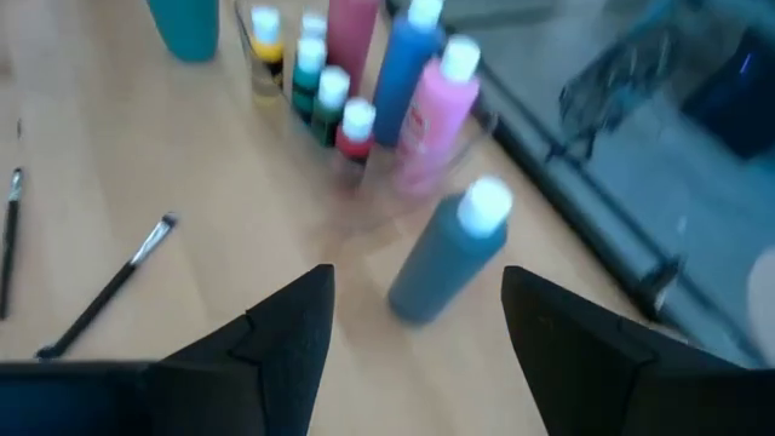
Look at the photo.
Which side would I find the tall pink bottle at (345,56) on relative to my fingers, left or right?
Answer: left
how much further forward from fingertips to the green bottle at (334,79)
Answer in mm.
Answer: 273mm
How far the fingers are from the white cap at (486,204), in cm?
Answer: 13.2cm
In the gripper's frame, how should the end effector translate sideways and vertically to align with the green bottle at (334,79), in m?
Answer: 0.056m to the left, 0.046m up
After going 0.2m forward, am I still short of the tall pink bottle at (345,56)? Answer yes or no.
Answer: yes
